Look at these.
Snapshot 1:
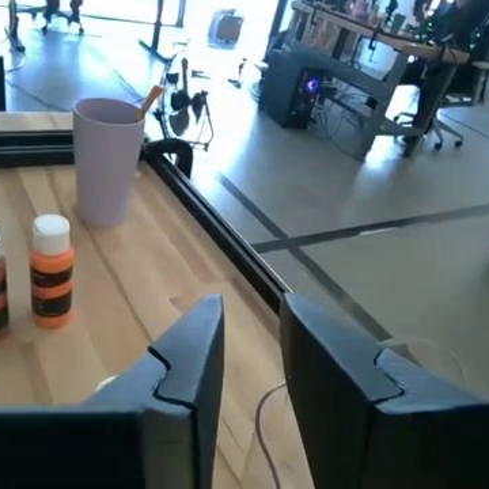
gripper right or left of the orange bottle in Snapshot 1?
Right

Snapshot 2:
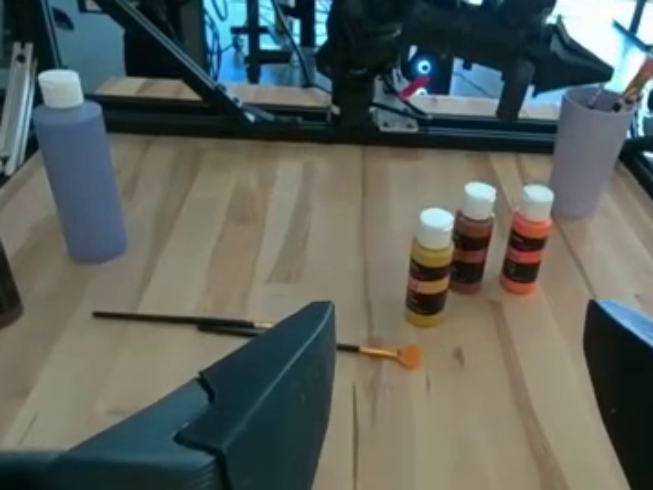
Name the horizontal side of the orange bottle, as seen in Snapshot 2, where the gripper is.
Left

